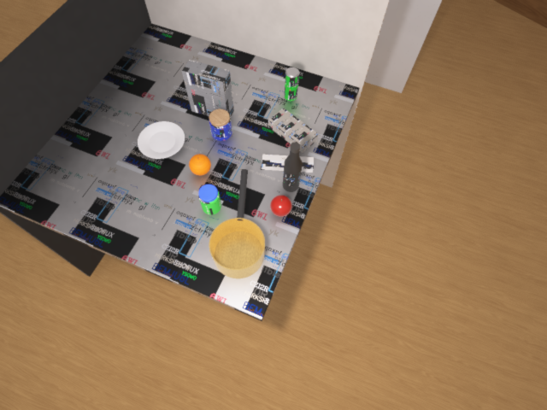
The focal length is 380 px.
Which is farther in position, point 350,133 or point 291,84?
point 350,133

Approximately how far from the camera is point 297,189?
1.338 meters

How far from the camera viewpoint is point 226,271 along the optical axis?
1.132m

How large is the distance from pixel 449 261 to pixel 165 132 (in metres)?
1.648

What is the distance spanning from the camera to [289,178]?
1264 mm

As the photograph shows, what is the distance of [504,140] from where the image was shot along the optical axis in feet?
8.197

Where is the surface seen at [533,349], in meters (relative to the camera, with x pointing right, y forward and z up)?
(1.301, 1.884, -0.724)

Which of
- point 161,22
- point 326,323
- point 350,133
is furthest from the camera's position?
point 350,133

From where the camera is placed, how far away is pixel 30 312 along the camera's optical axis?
1.924 metres

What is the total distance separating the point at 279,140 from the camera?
1445mm

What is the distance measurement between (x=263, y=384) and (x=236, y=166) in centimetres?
107.5

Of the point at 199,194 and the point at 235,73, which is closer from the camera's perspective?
the point at 199,194

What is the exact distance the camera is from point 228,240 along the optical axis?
124.4 centimetres

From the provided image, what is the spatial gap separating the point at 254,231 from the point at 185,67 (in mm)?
631

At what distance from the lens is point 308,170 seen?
4.482 feet

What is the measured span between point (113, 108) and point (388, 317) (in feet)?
5.341

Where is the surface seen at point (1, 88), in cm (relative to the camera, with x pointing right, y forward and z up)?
(-84.9, 117.5, 36.4)
